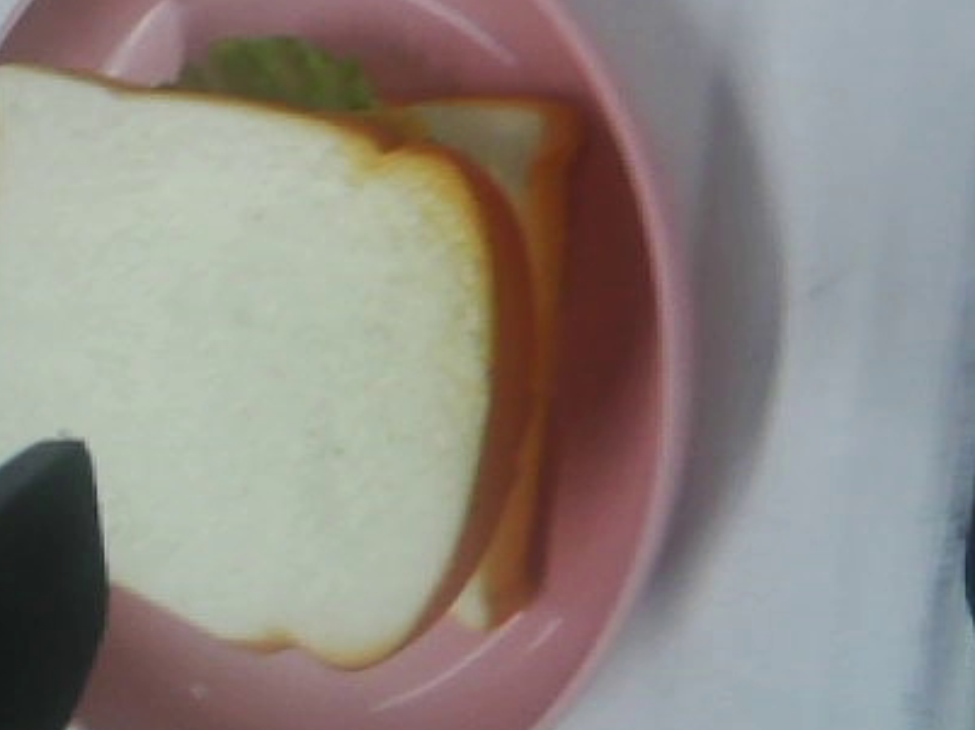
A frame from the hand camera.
Operator: How far forward along the gripper's axis does the bread slice at column 268, row 301 sit relative to the gripper's fingertips?
Robot: ~114 mm
Operator: Where does the bread slice at column 268, row 301 sit, left or right, with respect to the gripper?
Robot: Left
